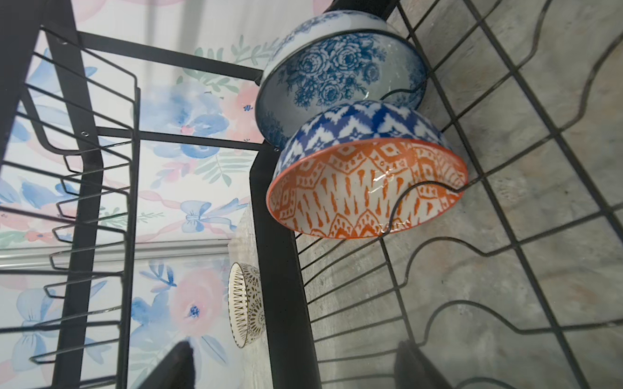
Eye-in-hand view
I need the depth offset of the spot at pixel (258, 27) relative to the blue-and-white bowl seen at (340, 75), please. Answer in cm.
~9.9 cm.

Is the separation between the spot at pixel (544, 129) and the camera under 30 cm? (yes/no)
Yes.

Under 40 cm from the camera, the red-orange bowl seen at (364, 186)? (yes/no)
Yes.

Who's farther from the camera here, the spot at pixel (419, 72) or the spot at pixel (310, 347)?
The spot at pixel (310, 347).

For this photo, is the spot at pixel (340, 79) or the spot at pixel (296, 328) closer to the camera?
The spot at pixel (340, 79).

What distance separates the blue-and-white bowl seen at (340, 75) from the red-orange bowl seen at (364, 186)? Answer in cm.
~8.9 cm.

How far does the spot at pixel (400, 201) lie from the point of view of this shot? Answer in cm.
~23.3 cm.

